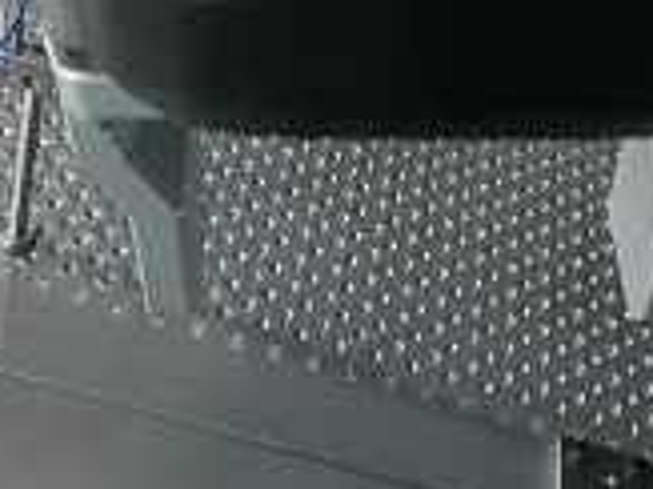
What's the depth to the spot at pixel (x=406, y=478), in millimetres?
The distance from the camera to the spot at pixel (x=406, y=478) is 580 millimetres.
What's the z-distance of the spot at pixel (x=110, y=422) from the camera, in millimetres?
Measured from the camera, the spot at pixel (x=110, y=422) is 557 millimetres away.
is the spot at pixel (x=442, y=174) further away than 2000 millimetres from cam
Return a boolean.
False
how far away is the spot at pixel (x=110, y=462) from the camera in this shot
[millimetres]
The z-distance from the camera to the spot at pixel (x=110, y=462) is 543 millimetres.
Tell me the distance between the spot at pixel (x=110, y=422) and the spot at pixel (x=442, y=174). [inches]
The distance from the spot at pixel (x=110, y=422) to the spot at pixel (x=442, y=174) is 10.8 inches.
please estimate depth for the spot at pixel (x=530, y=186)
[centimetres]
In this image, the depth of the spot at pixel (x=530, y=186) is roughly 74.9 centimetres.
